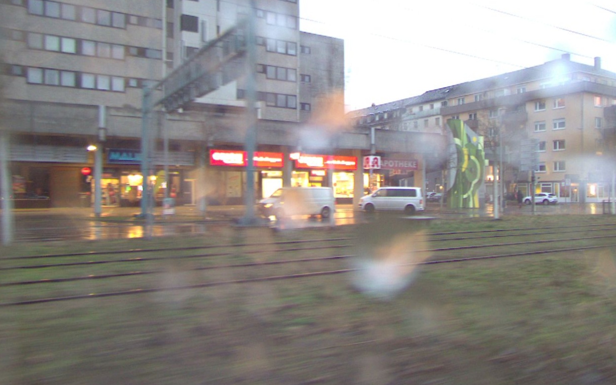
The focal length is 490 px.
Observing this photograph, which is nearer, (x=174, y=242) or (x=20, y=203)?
(x=174, y=242)

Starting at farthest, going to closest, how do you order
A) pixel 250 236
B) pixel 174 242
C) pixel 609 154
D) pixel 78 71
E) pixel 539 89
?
1. pixel 539 89
2. pixel 78 71
3. pixel 609 154
4. pixel 250 236
5. pixel 174 242

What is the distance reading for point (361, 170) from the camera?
43.2 metres

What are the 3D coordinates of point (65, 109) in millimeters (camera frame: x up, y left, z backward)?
(4892, 14838, -29731)

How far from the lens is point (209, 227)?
52.7 feet

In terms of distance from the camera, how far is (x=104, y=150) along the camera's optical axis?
3762 cm

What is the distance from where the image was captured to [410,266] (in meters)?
8.44

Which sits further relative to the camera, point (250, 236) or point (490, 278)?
point (250, 236)

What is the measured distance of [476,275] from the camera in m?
7.69

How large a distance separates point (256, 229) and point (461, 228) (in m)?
6.90

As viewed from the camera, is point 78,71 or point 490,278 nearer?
point 490,278

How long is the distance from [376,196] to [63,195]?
76.6 feet

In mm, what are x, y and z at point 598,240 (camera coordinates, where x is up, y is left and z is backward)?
(-1166, -7259, -12333)

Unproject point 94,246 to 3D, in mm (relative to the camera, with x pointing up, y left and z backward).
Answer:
(-1179, 4876, -11172)

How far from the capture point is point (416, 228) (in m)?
16.5

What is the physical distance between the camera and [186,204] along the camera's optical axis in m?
37.8

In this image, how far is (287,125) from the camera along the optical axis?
37574 mm

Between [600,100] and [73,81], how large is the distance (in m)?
64.0

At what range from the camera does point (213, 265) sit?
27.6 ft

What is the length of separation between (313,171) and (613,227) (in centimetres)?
3151

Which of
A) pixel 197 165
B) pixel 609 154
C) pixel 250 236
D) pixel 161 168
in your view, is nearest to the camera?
pixel 250 236

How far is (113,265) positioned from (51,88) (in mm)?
38431

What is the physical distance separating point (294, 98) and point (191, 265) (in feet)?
150
